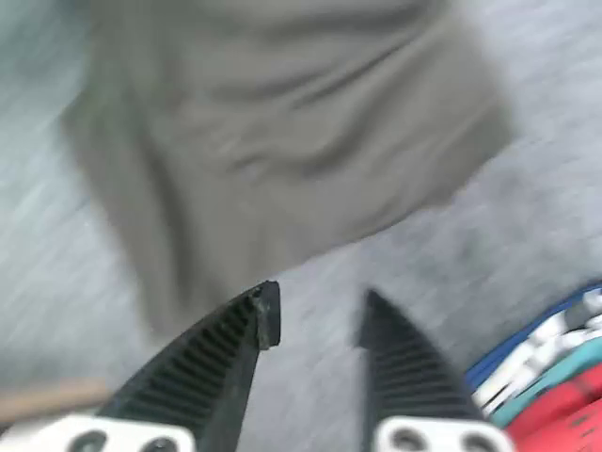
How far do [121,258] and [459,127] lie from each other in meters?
0.190

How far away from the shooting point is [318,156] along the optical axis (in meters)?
0.221

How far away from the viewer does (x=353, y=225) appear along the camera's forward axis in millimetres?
232

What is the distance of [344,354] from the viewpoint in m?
0.248

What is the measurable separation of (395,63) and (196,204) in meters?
0.124

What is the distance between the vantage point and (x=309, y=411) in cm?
25.3

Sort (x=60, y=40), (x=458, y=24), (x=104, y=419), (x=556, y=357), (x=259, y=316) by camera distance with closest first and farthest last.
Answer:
(x=104, y=419) → (x=259, y=316) → (x=60, y=40) → (x=458, y=24) → (x=556, y=357)

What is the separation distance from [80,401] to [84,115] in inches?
6.00

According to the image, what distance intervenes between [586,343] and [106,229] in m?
0.263

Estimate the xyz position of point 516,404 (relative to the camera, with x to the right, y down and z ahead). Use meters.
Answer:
(0.112, 0.097, 0.232)

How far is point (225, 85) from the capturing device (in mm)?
207

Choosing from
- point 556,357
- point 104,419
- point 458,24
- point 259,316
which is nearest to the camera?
point 104,419

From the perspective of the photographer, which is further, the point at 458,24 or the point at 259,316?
the point at 458,24

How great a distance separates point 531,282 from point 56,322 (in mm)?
267

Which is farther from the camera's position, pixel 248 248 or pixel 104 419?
pixel 248 248

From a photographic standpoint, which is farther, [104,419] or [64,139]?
[64,139]

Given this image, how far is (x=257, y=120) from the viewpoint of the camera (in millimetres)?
213

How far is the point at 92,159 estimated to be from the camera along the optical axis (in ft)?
0.679

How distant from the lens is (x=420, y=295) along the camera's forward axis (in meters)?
0.247

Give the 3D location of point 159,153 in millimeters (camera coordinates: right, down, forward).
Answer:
(-75, -36, 211)

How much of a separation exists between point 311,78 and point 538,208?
5.85 inches

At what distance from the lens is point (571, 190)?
0.803ft

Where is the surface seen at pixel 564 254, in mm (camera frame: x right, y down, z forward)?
(151, 17, 253)
